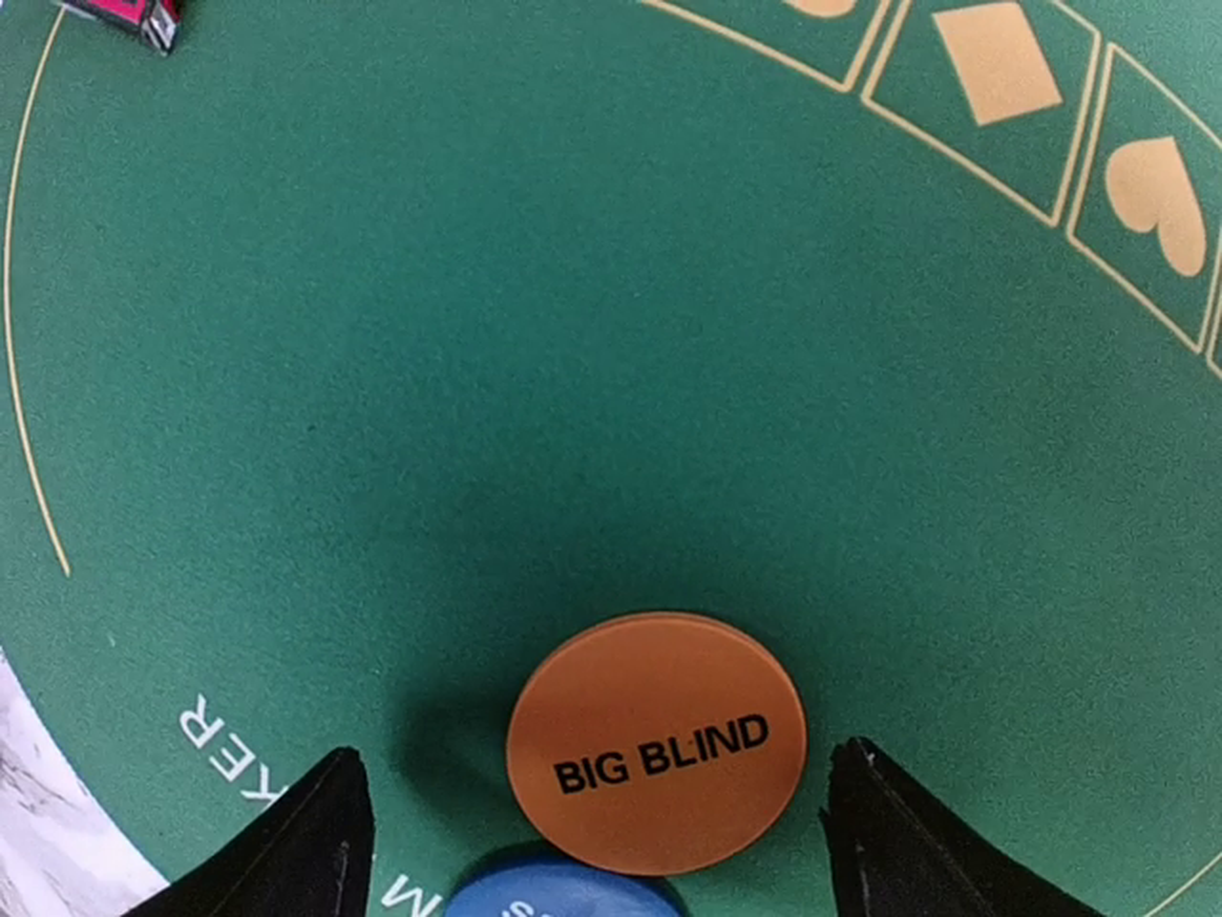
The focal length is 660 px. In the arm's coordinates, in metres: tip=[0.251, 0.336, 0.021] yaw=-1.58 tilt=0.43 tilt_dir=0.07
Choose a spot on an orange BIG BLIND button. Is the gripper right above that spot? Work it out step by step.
Orange BIG BLIND button: pixel (659, 726)
Where the gripper would land: (603, 777)
Gap right in the image ≈ 0.009 m
Gap up in the image ≈ 0.009 m
Image right, in the arm's axes = (cos(yaw), sin(yaw)) = (cos(-1.58), sin(-1.58)) = (-0.009, -1.000)
Image up, in the arm's axes = (-sin(yaw), cos(yaw)) = (1.000, -0.009)
Move = gap right × image right + gap up × image up = 0.009 × (-0.009, -1.000) + 0.009 × (1.000, -0.009) = (0.009, -0.009) m
Target = tip + move = (0.251, 0.336) + (0.009, -0.009) = (0.260, 0.327) m
Length of the move = √(0.009² + (-0.009)²) = 0.013 m
Lined up (within 0.02 m)? 0.013 < 0.02, so yes
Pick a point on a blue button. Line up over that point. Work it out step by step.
Blue button: pixel (541, 887)
Where the gripper would land: (603, 777)
Gap right in the image ≈ -0.011 m
Gap up in the image ≈ -0.026 m
Image right, in the arm's axes = (cos(yaw), sin(yaw)) = (cos(-1.58), sin(-1.58)) = (-0.009, -1.000)
Image up, in the arm's axes = (-sin(yaw), cos(yaw)) = (1.000, -0.009)
Move = gap right × image right + gap up × image up = -0.011 × (-0.009, -1.000) + (-0.026) × (1.000, -0.009) = (-0.026, 0.011) m
Target = tip + move = (0.251, 0.336) + (-0.026, 0.011) = (0.225, 0.347) m
Length of the move = √((-0.026)² + 0.011²) = 0.028 m
Lined up to begin with (within 0.02 m)? 0.028 ≥ 0.02, so no
